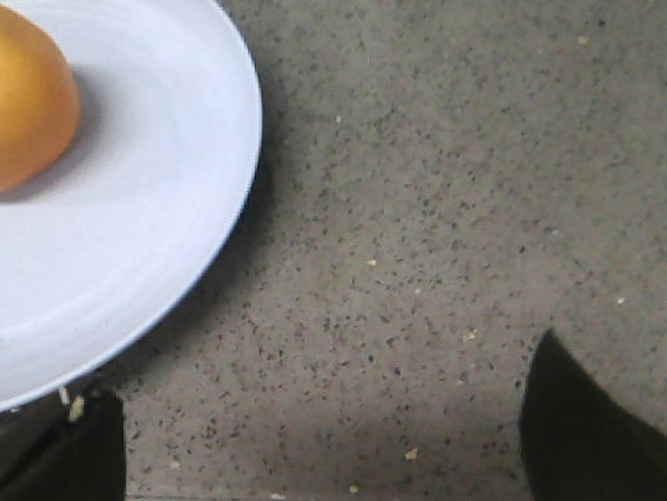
> If the plate at pixel (21, 288) must end up exactly halfway across the photo, which way does it travel, right or left?
Right
> If I pad the canvas so the plate at pixel (21, 288) ends up centred, which side needs the extra padding, right or left?
Left
